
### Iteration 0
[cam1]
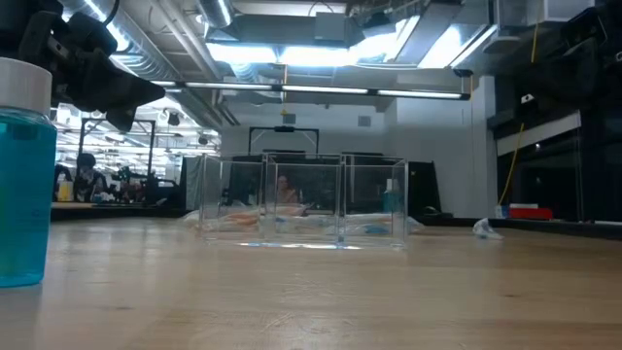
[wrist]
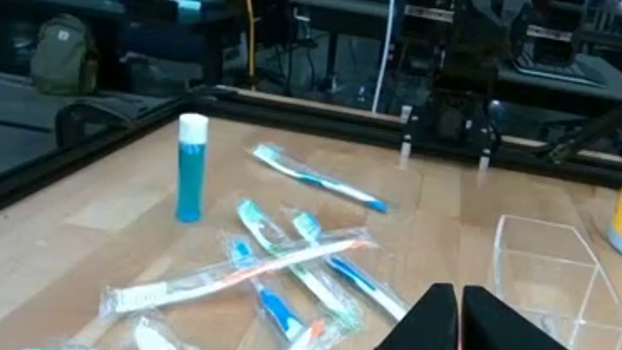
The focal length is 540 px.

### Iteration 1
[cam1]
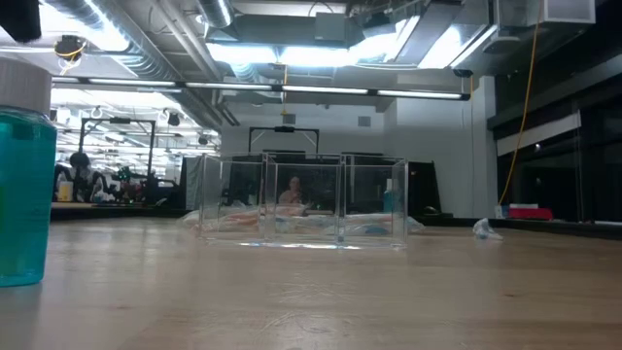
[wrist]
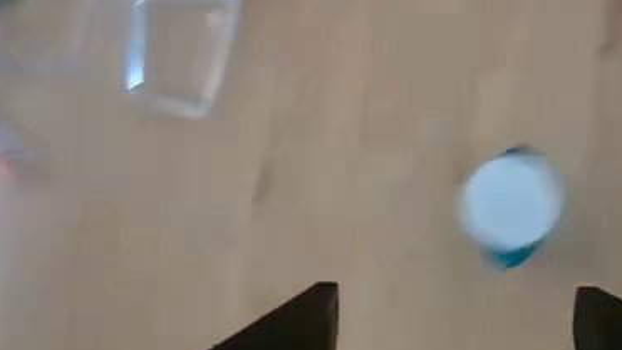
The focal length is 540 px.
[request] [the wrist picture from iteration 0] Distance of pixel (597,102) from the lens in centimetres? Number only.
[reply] 102.4

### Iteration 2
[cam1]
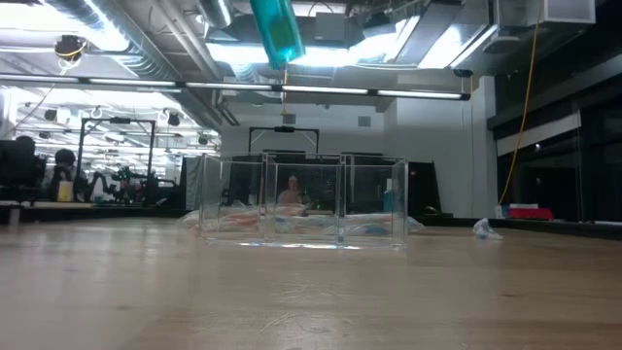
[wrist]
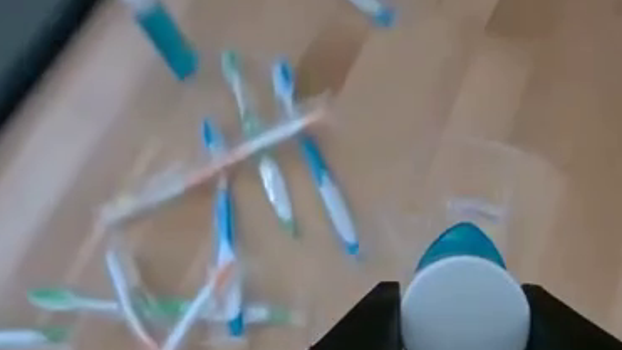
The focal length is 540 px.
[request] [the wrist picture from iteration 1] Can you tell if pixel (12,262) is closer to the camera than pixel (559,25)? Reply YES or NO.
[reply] NO
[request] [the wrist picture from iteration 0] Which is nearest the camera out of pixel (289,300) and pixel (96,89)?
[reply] pixel (289,300)
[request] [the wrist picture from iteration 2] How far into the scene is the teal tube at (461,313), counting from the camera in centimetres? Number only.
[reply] 8.8
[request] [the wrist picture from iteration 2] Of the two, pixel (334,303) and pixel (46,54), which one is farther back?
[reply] pixel (46,54)
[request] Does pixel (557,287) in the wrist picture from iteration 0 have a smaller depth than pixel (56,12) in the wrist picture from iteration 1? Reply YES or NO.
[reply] NO
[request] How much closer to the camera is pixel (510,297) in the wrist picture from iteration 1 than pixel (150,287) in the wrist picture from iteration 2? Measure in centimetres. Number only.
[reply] 20.4
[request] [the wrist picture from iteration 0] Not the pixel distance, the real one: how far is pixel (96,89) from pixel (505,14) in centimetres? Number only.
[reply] 355.3
